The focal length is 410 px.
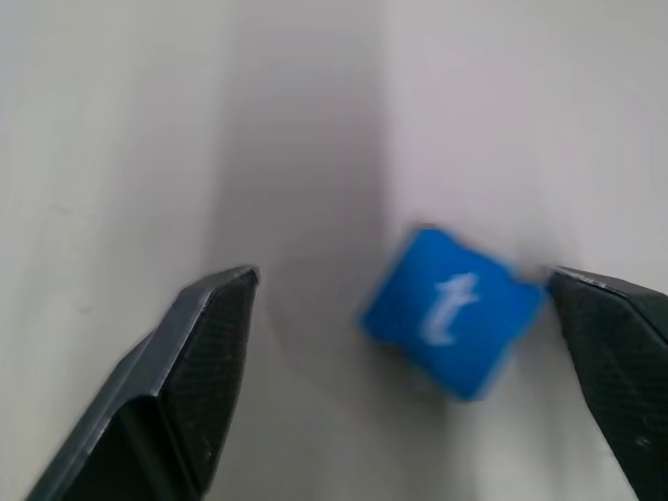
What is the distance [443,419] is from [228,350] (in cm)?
5.1

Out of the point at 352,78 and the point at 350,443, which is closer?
the point at 350,443

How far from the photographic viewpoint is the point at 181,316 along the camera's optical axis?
0.069m

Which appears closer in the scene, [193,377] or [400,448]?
[193,377]

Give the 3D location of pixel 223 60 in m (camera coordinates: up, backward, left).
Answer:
(0.056, -0.121, 0.031)

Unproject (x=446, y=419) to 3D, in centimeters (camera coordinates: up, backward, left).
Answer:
(-3.8, -9.2, -2.7)

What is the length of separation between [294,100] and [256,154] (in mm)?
20

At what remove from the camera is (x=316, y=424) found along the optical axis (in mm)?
91

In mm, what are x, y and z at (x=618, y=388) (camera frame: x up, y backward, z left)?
(-25, -73, -52)

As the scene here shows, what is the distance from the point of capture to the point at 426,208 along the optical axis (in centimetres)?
10.7

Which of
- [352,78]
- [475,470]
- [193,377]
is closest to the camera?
[193,377]

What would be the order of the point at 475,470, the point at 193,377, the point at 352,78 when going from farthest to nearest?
the point at 352,78, the point at 475,470, the point at 193,377

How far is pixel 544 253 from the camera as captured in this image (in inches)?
4.00

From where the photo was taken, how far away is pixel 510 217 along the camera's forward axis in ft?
0.343

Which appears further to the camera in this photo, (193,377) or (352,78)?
(352,78)

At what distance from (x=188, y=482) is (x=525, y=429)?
0.071 m

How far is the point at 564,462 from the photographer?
8.8 cm

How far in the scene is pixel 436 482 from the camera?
8.9 cm

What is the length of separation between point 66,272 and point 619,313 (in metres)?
0.125

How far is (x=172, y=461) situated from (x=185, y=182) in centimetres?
7.3

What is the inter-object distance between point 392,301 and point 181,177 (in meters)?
0.066

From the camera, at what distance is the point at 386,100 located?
0.116 meters

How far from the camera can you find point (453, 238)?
0.096 meters
